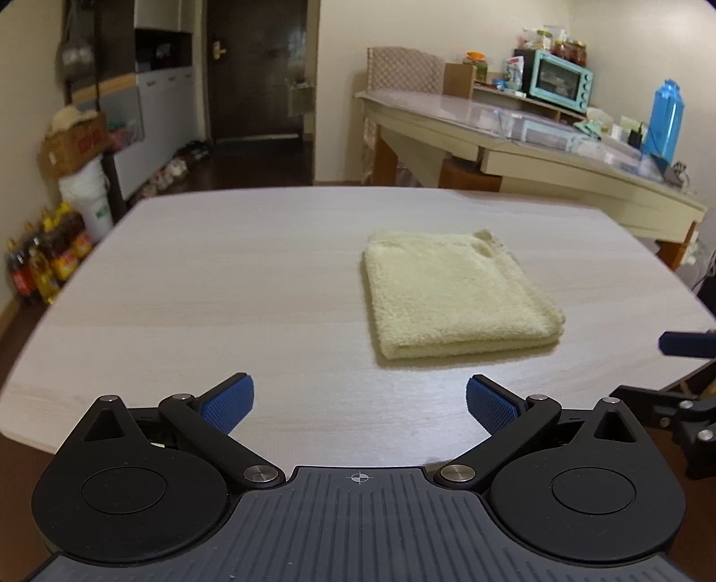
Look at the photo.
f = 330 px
What's the range from the camera to pixel x=325, y=94 in cm? A rough figure will do. Reply in plain English.

Approximately 165 cm.

am i right that the turquoise toaster oven seen at x=562, y=85 is further from camera than the pale yellow terry towel seen at x=457, y=293
(Y/N)

Y

Which lies at the greater depth: the cream side table seen at x=537, y=148 or pixel x=168, y=179? Reply in plain English.

Pixel x=168, y=179, it's more distant.

Which one is closer to the lens, the light wood-grain worktop seen at x=224, y=291 or pixel x=636, y=269, in this image? Reply in plain English.

The light wood-grain worktop seen at x=224, y=291 is closer.

What's the length of the vector from the turquoise toaster oven seen at x=562, y=85 to pixel x=636, y=269 in cm? A rough figure will do. Reply in plain English.

I'd say 175 cm.

